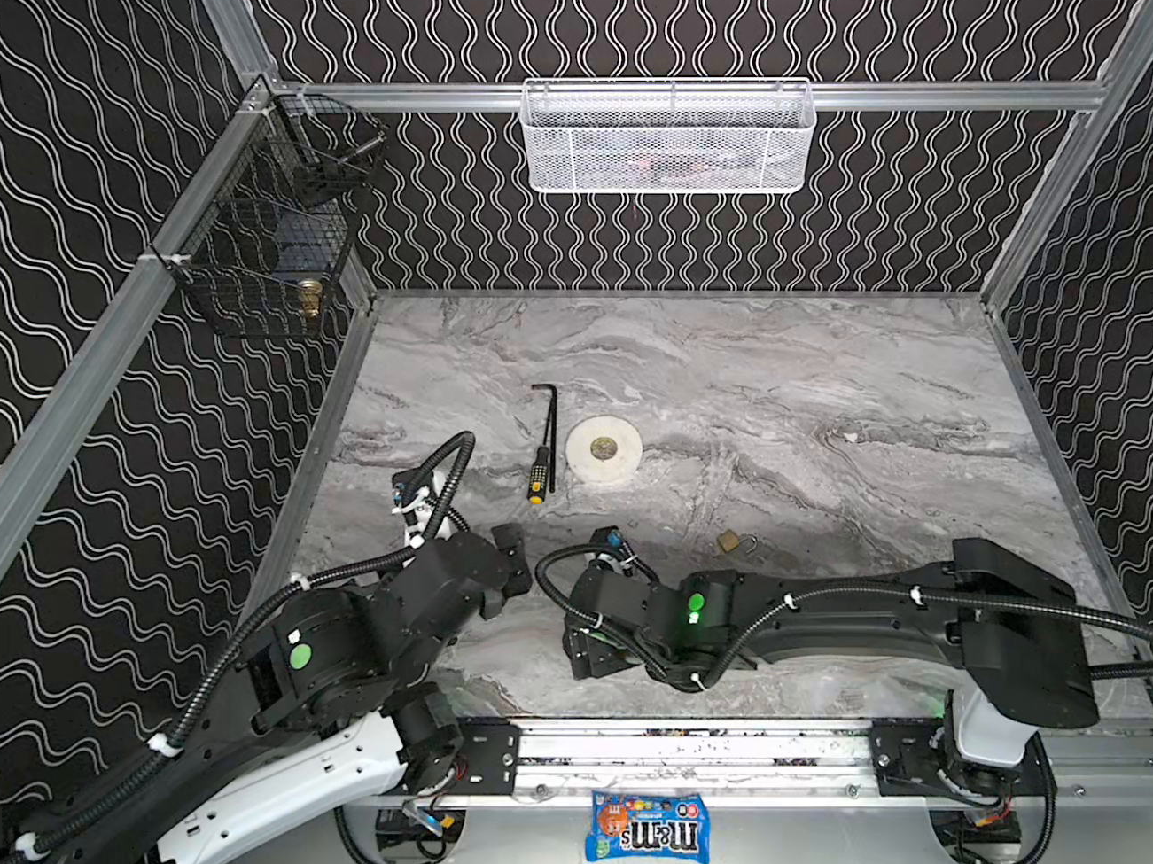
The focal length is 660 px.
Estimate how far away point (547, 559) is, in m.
0.640
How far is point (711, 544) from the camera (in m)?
0.924
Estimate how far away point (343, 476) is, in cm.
98.9
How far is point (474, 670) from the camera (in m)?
0.821
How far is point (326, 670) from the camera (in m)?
0.439
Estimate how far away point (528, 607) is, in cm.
87.0
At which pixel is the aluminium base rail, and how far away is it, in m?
(586, 757), 0.771 m
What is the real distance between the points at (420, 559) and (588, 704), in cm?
41.4
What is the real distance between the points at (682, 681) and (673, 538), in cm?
37.6
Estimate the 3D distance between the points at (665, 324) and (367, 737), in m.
0.764
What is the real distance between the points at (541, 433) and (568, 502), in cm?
12.6
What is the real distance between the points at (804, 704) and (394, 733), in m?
0.466
